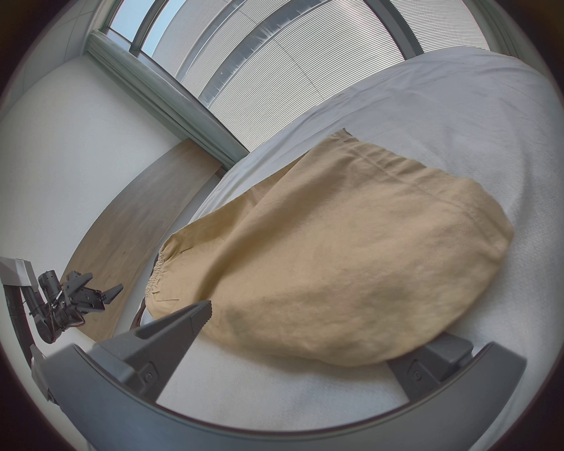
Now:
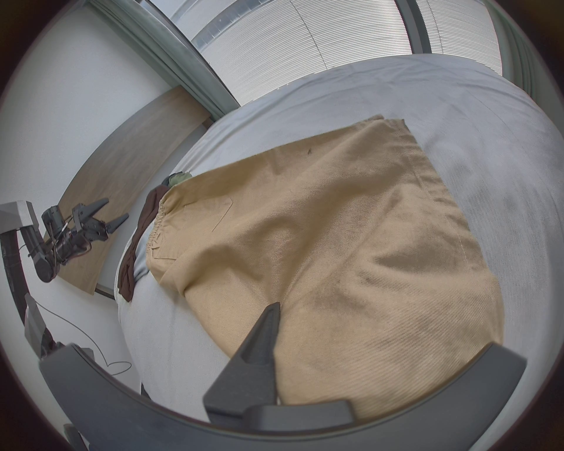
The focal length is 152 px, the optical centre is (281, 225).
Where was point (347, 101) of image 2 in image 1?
[368, 121]
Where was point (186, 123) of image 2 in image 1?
[199, 175]
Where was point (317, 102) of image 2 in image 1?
[328, 132]
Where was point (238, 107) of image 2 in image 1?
[247, 153]
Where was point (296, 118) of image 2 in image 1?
hidden
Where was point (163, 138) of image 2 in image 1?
[176, 192]
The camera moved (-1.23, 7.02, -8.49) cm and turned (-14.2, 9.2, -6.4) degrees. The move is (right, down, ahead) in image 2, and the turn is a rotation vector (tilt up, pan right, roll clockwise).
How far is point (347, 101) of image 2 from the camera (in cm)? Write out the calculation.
Match in image 1: (368, 121)
Lens distortion: too large to triangulate
Estimated depth ≈ 25.1 cm
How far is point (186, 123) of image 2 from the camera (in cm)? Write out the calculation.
Match in image 1: (199, 175)
Lens distortion: too large to triangulate
Estimated depth ≈ 89.2 cm
